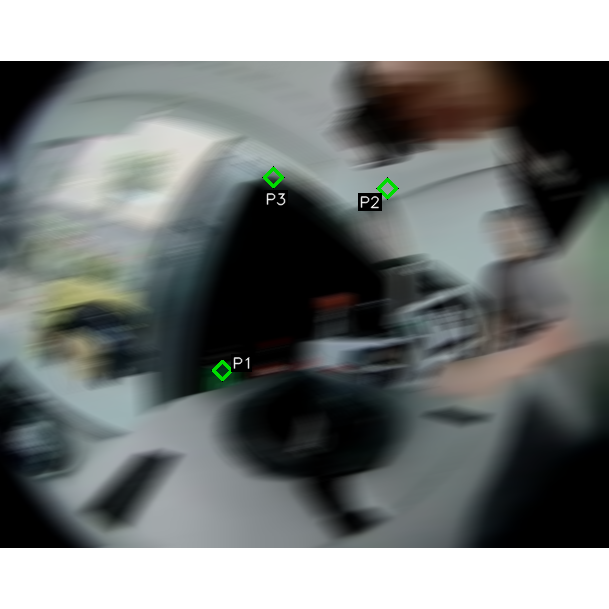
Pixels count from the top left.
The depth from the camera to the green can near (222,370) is 21.4 cm.
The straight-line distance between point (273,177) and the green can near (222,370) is 28.6 cm.
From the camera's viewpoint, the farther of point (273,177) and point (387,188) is point (387,188).
